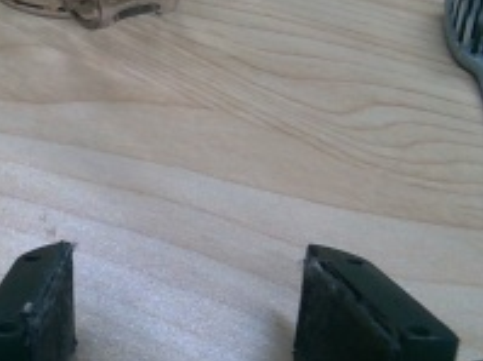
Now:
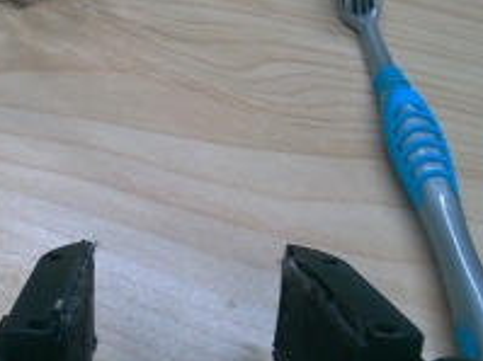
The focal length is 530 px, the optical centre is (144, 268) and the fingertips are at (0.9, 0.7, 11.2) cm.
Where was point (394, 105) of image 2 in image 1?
out of view
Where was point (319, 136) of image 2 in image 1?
[440, 201]
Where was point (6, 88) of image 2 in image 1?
[70, 121]
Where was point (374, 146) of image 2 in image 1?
out of view
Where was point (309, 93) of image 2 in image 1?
[423, 146]
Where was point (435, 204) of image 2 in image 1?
out of view
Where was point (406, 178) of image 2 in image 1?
out of view
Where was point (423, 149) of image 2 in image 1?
out of view
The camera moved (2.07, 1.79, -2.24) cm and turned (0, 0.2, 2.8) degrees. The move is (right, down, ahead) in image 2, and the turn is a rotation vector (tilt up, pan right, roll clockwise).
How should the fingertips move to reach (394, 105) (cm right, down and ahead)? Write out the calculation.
Same point in image 1: out of view, so can't triangulate
Depth ~ 14.1 cm
Right of the camera = (x - centre x) * depth / focal length = (394 - 144) * 14.1 / 530 = 6.7 cm
Down from the camera = (y - centre y) * depth / focal length = (105 - 268) * 14.1 / 530 = -4.3 cm
From the fingertips = (right, down, depth) - fingertips = (6.7, -4.3, 14.1) - (0.9, 0.7, 11.2) = (5.8, -5.0, 2.9) cm
If I closed now, would that point be between the fingertips? no
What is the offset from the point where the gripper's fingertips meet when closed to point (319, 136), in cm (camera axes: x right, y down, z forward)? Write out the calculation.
Same point in image 1: (440, 201)
Lens distortion: small
Without the rotation = (440, 201) rotated by (0, -0.2, -2.8) degrees = (434, 187)
Shift in x = 434 - 319 = 115 px
Pixels from centre = 434 - 144 = 290 px
Depth = (focal length * move right - pixels from centre * move ahead) / shift = (530 * 2.07 - 290 * (-2.24)) / 115 = (1097.1 - (-649.6)) / 115 = 1746.7 / 115 = 15.2 cm
Right of the camera = (x - centre x) * depth / focal length = (319 - 144) * 15.2 / 530 = 5.0 cm
Down from the camera = (y - centre y) * depth / focal length = (136 - 268) * 15.2 / 530 = -3.8 cm
From the fingertips = (right, down, depth) - fingertips = (5.0, -3.8, 15.2) - (0.9, 0.7, 11.2) = (4.1, -4.5, 4.0) cm
If I closed now, would that point be between the fingertips? no
